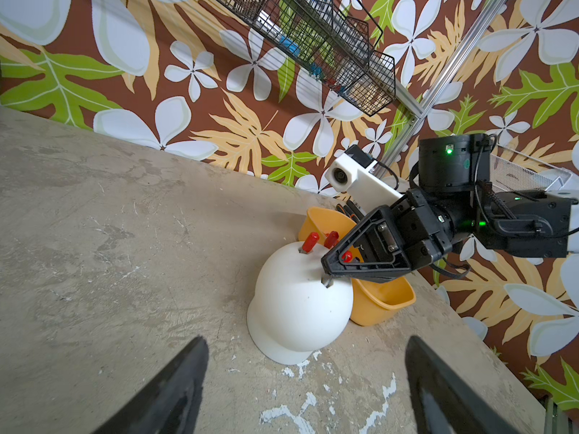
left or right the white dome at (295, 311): left
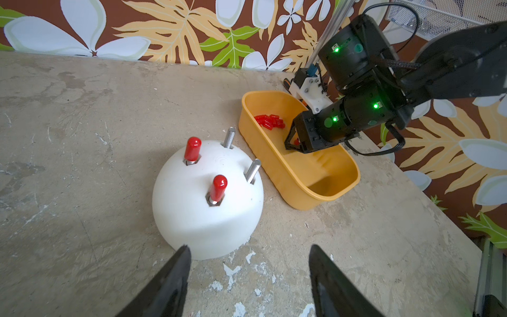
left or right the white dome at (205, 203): left
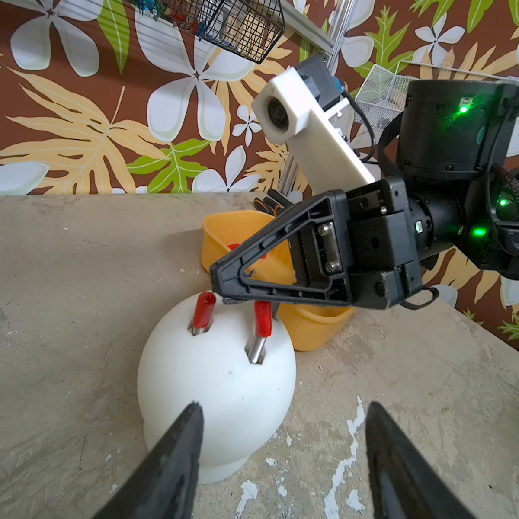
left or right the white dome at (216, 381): left
